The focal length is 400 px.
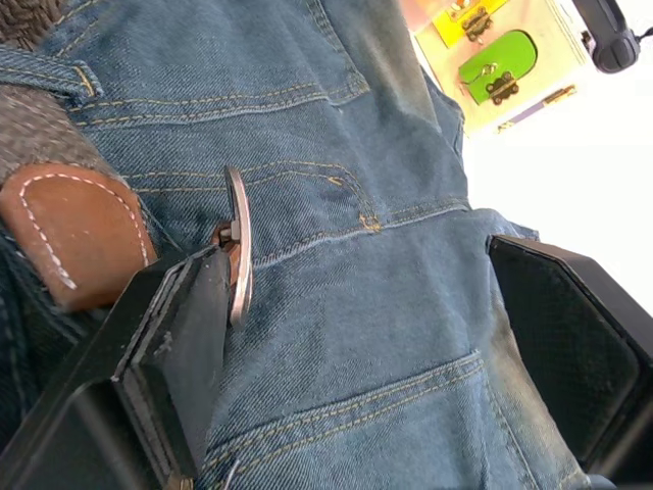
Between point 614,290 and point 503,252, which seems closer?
point 614,290

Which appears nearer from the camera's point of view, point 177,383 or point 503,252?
point 177,383

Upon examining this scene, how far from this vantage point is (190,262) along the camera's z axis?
7.9cm

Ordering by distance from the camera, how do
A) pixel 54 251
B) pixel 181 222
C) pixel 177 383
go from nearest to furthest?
pixel 177 383
pixel 54 251
pixel 181 222

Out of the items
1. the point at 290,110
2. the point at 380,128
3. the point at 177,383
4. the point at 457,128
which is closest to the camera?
the point at 177,383

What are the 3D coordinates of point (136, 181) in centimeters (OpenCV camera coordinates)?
(-6.3, -2.0, 13.1)

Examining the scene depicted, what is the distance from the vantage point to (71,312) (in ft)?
0.285

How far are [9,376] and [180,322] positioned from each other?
5.2 centimetres

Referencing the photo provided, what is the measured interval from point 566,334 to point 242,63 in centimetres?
18.8

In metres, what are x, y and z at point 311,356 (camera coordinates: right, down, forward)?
(-0.006, 0.046, 0.161)

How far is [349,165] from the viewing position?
0.791 ft

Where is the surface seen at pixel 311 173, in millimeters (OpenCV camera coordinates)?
(-8, -36, 206)

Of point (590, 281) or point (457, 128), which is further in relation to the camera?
point (457, 128)

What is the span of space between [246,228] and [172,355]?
0.064m

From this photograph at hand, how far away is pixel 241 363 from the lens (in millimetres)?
134

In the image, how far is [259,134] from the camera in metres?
0.187

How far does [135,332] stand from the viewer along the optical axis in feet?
0.202

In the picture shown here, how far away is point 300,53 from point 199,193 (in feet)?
0.473

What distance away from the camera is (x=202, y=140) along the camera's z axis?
0.159 m

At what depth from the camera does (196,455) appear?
2.74 inches

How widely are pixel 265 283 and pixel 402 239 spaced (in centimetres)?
12.1

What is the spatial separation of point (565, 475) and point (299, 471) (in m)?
0.229

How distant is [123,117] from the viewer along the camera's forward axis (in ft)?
0.448
